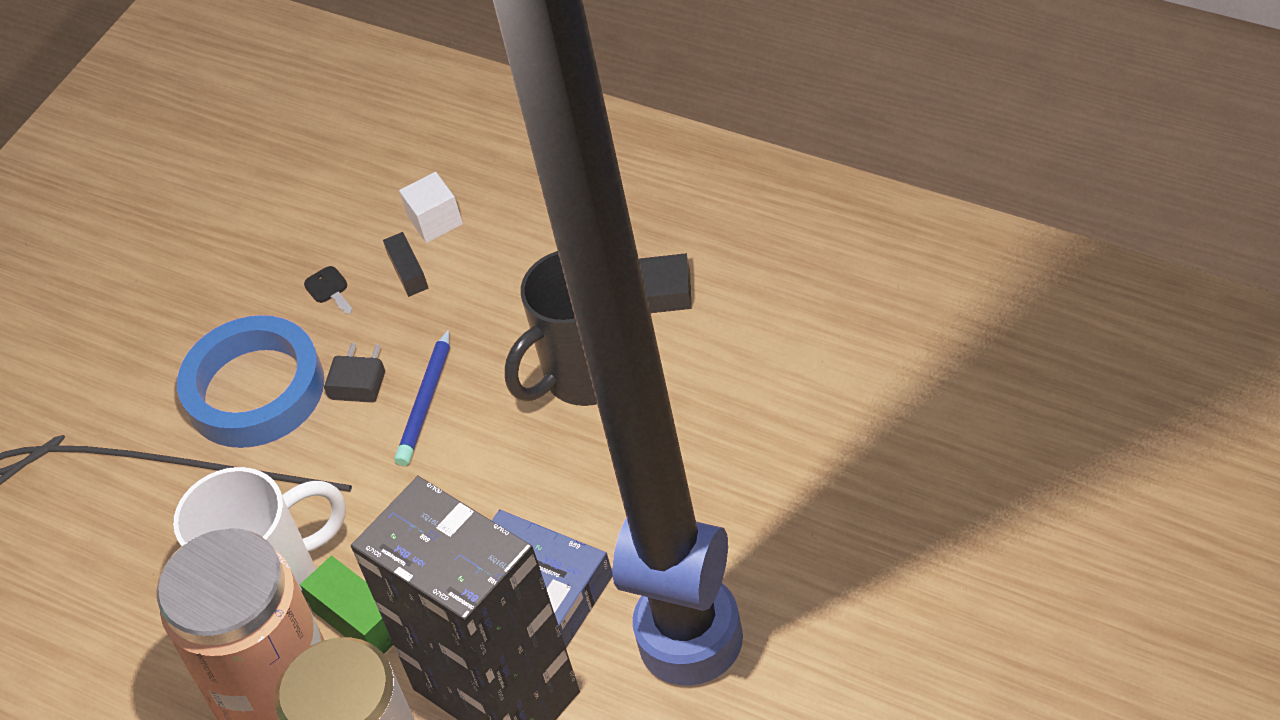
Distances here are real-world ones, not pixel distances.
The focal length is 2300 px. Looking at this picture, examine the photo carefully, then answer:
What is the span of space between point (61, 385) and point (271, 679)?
1.275 ft

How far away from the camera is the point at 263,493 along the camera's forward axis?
1.548m

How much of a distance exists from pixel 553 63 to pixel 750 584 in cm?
55.0

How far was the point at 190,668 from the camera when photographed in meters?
1.450

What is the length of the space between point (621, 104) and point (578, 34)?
75.5 cm

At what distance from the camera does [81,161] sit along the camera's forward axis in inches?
73.83

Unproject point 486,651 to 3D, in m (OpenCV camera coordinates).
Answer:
(-0.092, 0.174, 1.374)

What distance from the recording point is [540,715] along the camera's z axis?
4.809 feet

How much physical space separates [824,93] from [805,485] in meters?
1.234

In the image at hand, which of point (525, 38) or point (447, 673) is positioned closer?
point (525, 38)

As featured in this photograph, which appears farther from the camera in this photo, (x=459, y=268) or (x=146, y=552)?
(x=459, y=268)

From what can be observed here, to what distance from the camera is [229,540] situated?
4.740ft

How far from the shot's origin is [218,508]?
1.557 meters

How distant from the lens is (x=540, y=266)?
1.609 metres

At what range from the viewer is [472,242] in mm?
1757

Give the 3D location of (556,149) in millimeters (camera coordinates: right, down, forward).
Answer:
(-41, -102, 1119)

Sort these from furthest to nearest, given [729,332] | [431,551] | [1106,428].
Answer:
[729,332] > [1106,428] > [431,551]

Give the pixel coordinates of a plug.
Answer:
(355, 377)
